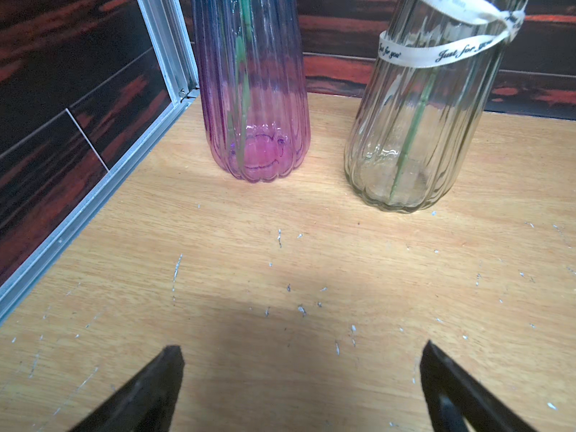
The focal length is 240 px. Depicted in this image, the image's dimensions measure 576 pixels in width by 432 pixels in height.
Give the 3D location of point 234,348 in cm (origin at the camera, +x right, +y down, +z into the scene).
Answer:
(-3.4, 8.2, 15.9)

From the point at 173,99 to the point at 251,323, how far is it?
395 mm

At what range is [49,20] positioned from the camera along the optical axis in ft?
0.820

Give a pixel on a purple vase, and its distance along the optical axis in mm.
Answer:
(252, 112), 209 mm

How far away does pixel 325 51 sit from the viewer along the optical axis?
0.353 metres

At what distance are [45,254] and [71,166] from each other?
0.094 meters

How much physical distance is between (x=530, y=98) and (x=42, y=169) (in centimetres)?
60.7

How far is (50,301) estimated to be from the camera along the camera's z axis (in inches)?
7.21

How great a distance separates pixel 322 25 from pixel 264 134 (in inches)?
8.34

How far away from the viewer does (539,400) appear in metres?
0.138

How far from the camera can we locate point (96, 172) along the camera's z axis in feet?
1.036

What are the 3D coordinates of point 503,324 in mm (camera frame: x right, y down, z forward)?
(153, 72, 165)

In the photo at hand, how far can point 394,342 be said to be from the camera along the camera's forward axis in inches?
6.27

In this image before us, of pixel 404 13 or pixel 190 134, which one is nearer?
pixel 404 13

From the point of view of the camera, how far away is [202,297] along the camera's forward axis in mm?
181

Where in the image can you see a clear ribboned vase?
(413,130)

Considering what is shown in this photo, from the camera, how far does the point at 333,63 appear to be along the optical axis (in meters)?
0.360

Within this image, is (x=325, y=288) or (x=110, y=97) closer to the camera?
(x=325, y=288)

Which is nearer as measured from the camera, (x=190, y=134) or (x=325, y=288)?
(x=325, y=288)
